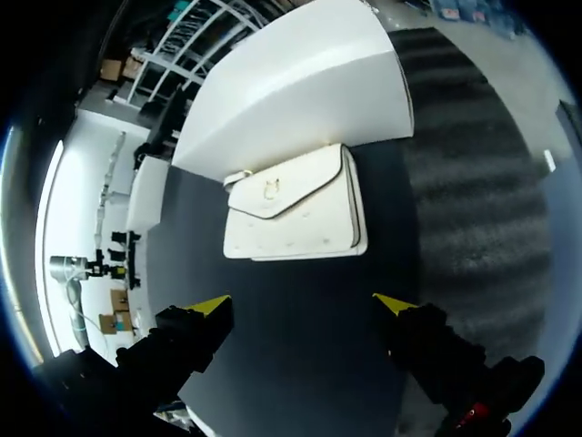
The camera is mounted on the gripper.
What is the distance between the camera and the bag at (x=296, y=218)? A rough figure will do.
22 centimetres

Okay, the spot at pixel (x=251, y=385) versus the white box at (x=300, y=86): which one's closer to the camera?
The white box at (x=300, y=86)

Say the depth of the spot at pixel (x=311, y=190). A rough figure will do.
21 centimetres

